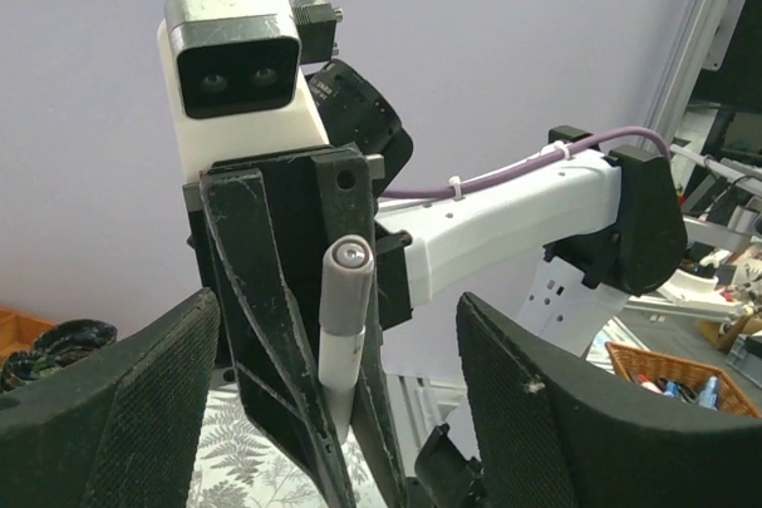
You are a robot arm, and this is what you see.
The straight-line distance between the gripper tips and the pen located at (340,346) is 0.8 inches.
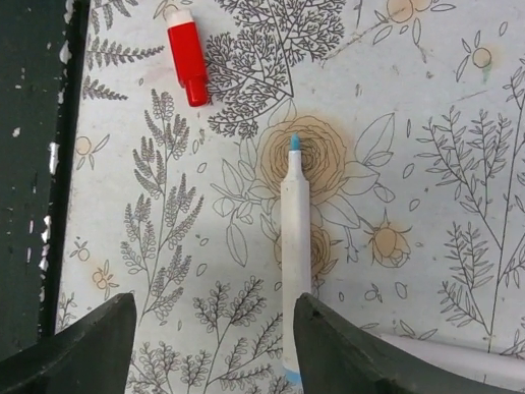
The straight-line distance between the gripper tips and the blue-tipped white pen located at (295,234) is 2.5 inches.
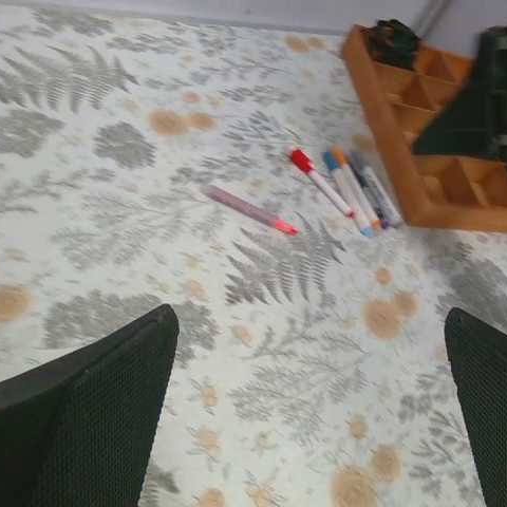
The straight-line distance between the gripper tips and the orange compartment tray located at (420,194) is 16.9 inches.
